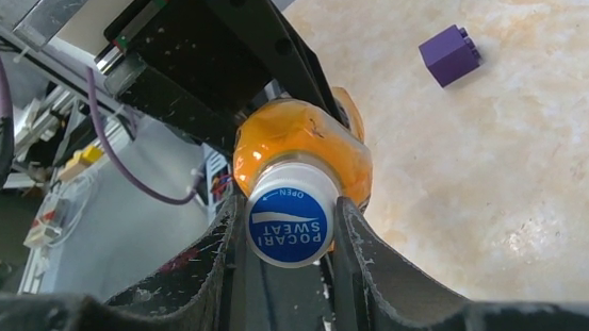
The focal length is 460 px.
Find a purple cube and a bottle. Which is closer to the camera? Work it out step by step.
Purple cube: at (450, 53), depth ≈ 39.8 cm
Bottle: at (303, 165), depth ≈ 15.5 cm
Compare the depths: 15.5 < 39.8
Answer: bottle
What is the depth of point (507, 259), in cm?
30.7
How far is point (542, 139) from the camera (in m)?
0.334
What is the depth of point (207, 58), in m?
0.210
